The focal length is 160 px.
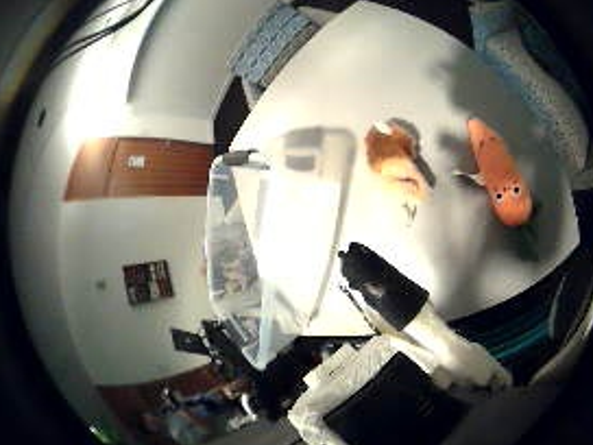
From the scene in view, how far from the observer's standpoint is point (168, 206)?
2.318 meters

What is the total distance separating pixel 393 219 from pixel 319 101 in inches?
13.28

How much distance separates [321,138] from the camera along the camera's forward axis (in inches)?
14.15

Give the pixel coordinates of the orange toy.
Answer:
(500,173)

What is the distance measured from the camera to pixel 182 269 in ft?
7.023

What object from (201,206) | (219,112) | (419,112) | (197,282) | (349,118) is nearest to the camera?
(419,112)

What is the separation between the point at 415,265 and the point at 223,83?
4757mm

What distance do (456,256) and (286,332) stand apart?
37.3 cm

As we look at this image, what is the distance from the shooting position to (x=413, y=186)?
173mm

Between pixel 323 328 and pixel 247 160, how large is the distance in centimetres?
43.2

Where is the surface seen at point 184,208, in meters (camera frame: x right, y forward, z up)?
(-1.905, 2.481, 0.234)

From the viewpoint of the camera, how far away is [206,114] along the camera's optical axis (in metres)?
3.384

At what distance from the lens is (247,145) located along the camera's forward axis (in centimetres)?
61.1

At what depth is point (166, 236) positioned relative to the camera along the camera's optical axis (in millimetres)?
2151

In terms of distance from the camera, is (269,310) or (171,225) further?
(171,225)

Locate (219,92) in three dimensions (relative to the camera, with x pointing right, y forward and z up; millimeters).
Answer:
(-1925, 3094, 3112)

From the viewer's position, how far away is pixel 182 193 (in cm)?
253.6

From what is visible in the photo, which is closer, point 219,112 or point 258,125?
point 258,125
